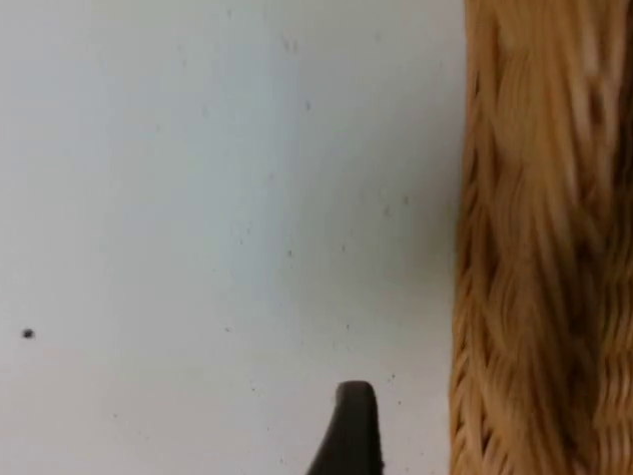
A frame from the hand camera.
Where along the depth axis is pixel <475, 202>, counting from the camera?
15.9 cm.

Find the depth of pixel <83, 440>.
14.8 cm.

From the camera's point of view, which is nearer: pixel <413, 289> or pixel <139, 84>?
Pixel <139, 84>.

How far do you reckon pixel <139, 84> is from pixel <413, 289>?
9.1 cm.

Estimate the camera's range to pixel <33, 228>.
13.7 cm.

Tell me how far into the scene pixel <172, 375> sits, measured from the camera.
15.4 cm.

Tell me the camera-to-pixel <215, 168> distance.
15.2 cm.

